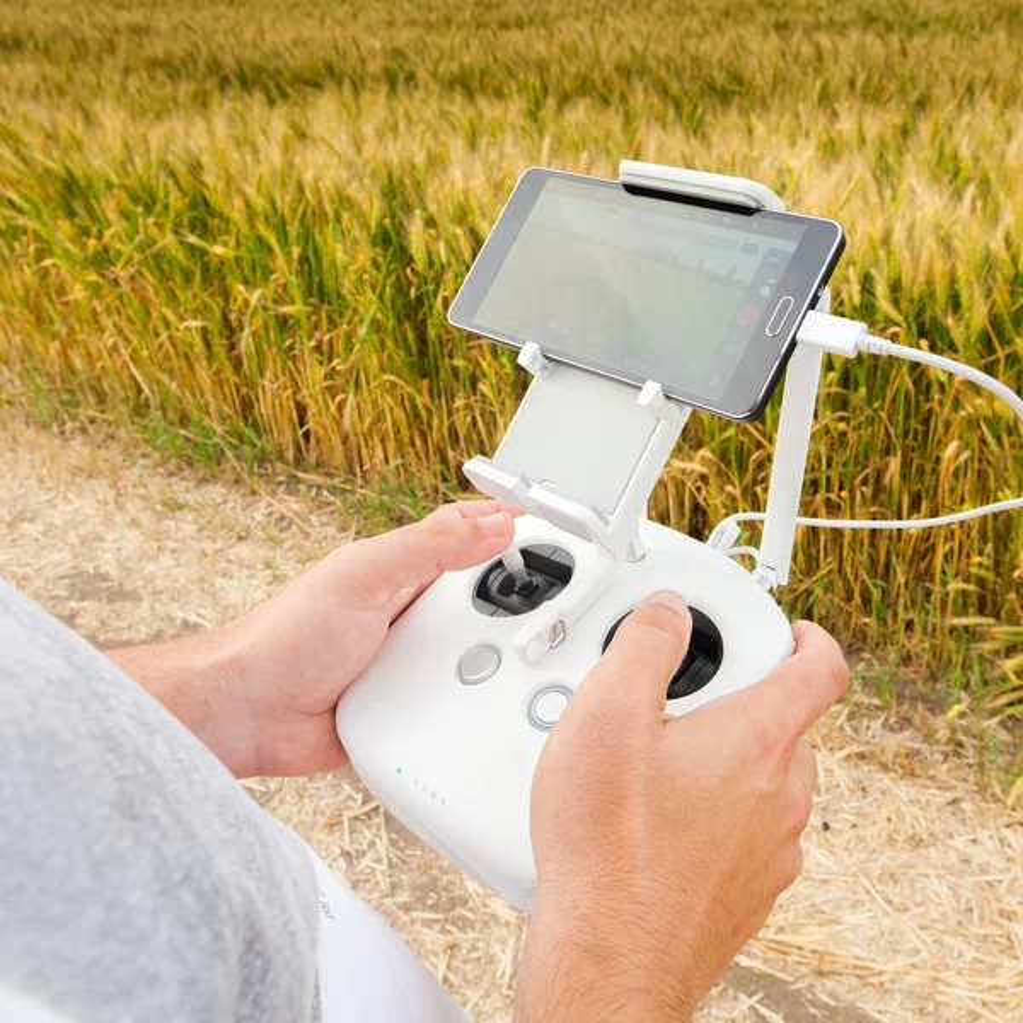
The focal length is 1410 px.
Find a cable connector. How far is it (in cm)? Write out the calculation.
Location: (832, 333)
Edges: (800, 328), (866, 336)
Size in the image = √((866 - 800)² + (336 - 328)²) = 66 px
True size ≈ 2.6 cm
Depth = focal length × true size / size in the image = 1410 × 2.6 / 66 = 55.5 cm
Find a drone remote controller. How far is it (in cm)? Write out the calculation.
Location: (568, 602)
Edges: (415, 827), (778, 203)
Size in the image = √((778 - 415)² + (827 - 203)²) = 722 px
True size ≈ 31.2 cm
Depth = focal length × true size / size in the image = 1410 × 31.2 / 722 = 60.9 cm
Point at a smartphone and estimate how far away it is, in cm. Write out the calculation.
Location: (650, 287)
Edges: (476, 263), (810, 307)
Size in the image = √((810 - 476)² + (307 - 263)²) = 337 px
True size ≈ 14.3 cm
Depth = focal length × true size / size in the image = 1410 × 14.3 / 337 = 59.8 cm
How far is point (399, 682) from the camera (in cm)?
63.1
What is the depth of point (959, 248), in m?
0.864
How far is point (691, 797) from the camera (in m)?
0.511
